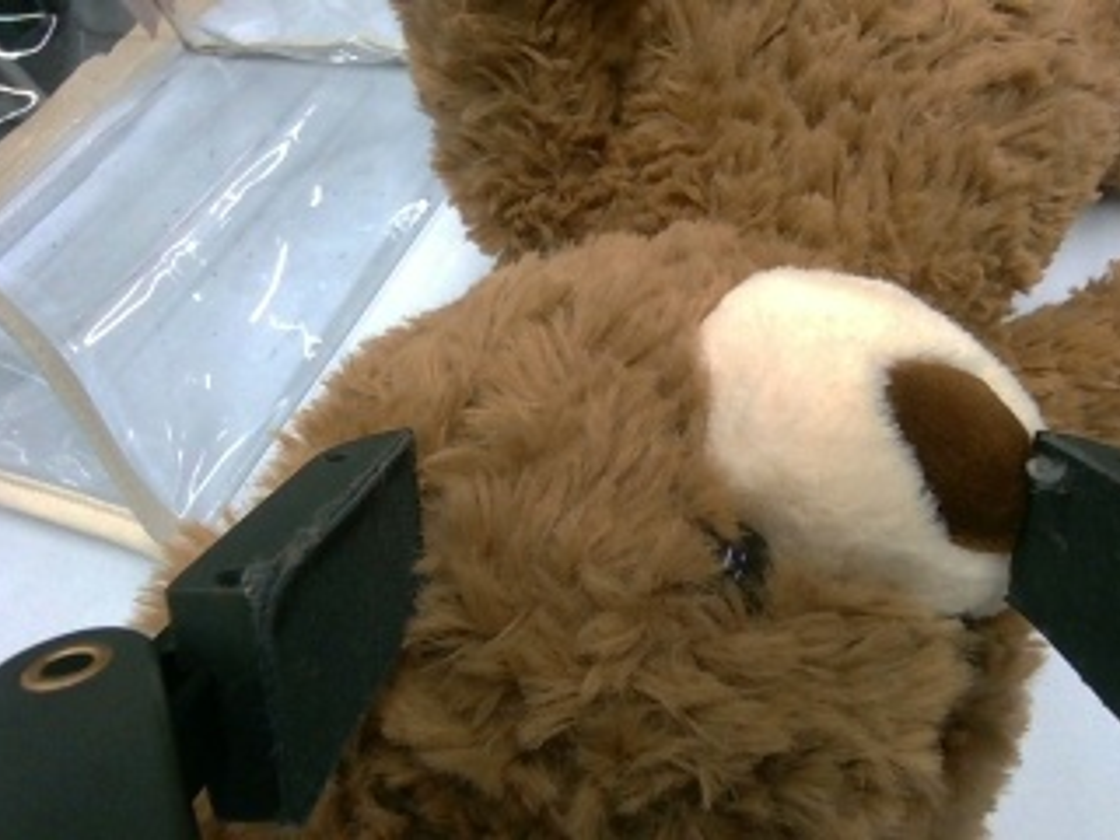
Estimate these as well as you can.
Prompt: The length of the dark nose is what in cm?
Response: Roughly 2.2 centimetres

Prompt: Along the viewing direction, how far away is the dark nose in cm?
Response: Roughly 8.7 centimetres

